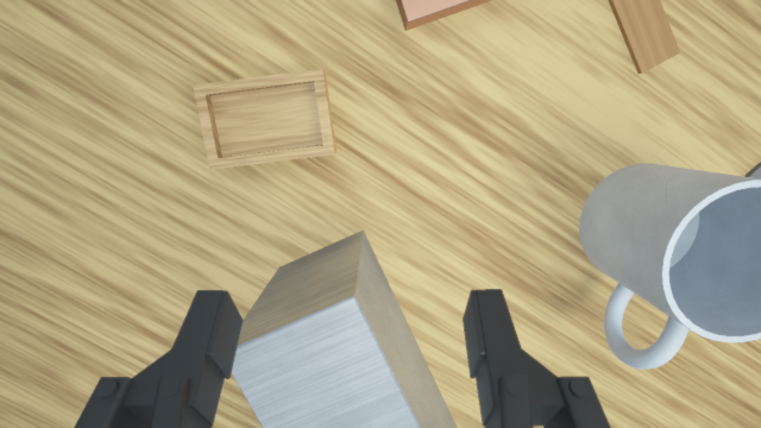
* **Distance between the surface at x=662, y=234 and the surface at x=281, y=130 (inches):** 8
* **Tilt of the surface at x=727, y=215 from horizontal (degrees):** 90
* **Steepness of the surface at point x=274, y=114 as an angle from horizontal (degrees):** 0
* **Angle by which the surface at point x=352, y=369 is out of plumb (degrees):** 90
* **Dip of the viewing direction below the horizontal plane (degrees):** 79
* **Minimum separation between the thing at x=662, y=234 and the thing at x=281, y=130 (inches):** 6
